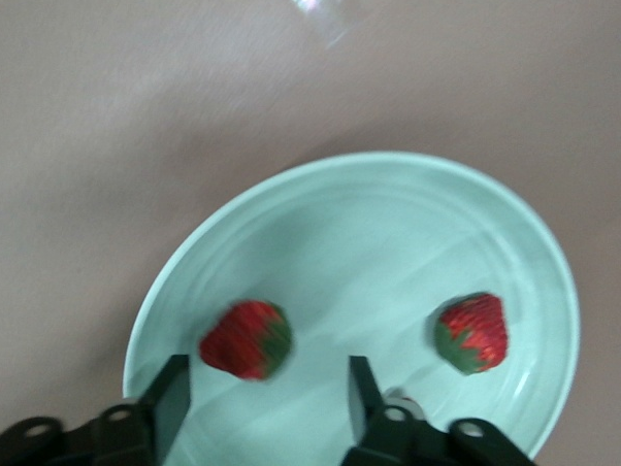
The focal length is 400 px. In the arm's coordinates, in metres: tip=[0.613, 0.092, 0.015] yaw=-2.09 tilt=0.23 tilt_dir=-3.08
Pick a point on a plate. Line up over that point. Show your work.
Plate: pixel (360, 241)
Going straight down, the gripper lands at: (268, 372)
Error right in the picture ≈ 0.044 m
Error up in the picture ≈ 0.048 m
Picture right, in the arm's axes = (cos(yaw), sin(yaw)) = (cos(-2.09), sin(-2.09)) = (-0.496, -0.868)
Picture up, in the arm's axes = (-sin(yaw), cos(yaw)) = (0.868, -0.496)
Move = error right × picture right + error up × picture up = 0.044 × (-0.496, -0.868) + 0.048 × (0.868, -0.496) = (0.020, -0.062) m
Goal = tip + move = (0.613, 0.092) + (0.020, -0.062) = (0.633, 0.030) m
Length of the move = √(0.020² + (-0.062)²) = 0.065 m
Lined up before the move (within 0.02 m)? 0.065 ≥ 0.02, so no
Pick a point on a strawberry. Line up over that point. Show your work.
Strawberry: pixel (470, 331)
Going straight down, the gripper lands at: (268, 372)
Error right in the picture ≈ 0.088 m
Error up in the picture ≈ 0.011 m
Picture right, in the arm's axes = (cos(yaw), sin(yaw)) = (cos(-2.09), sin(-2.09)) = (-0.496, -0.868)
Picture up, in the arm's axes = (-sin(yaw), cos(yaw)) = (0.868, -0.496)
Move = error right × picture right + error up × picture up = 0.088 × (-0.496, -0.868) + 0.011 × (0.868, -0.496) = (-0.034, -0.082) m
Goal = tip + move = (0.613, 0.092) + (-0.034, -0.082) = (0.579, 0.010) m
Length of the move = √((-0.034)² + (-0.082)²) = 0.089 m
Lined up before the move (within 0.02 m)? 0.089 ≥ 0.02, so no
